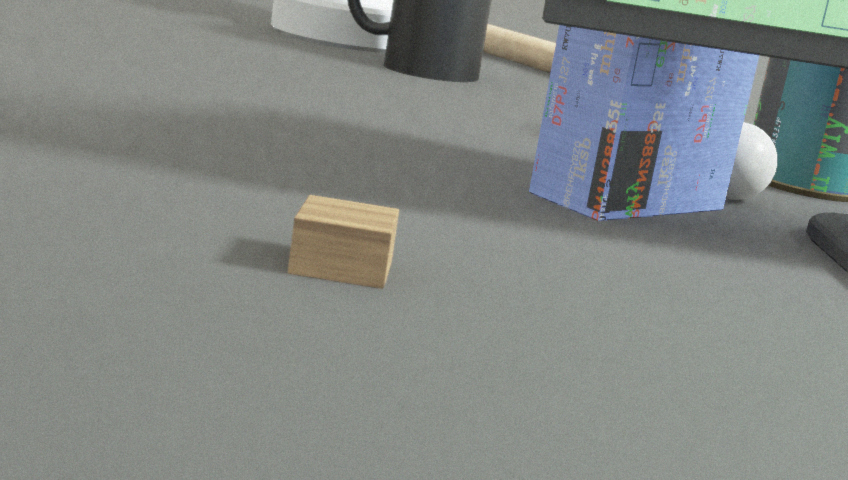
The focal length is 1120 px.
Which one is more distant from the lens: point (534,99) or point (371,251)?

point (534,99)

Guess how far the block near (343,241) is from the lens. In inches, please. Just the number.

14.3

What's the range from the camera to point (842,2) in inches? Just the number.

16.7

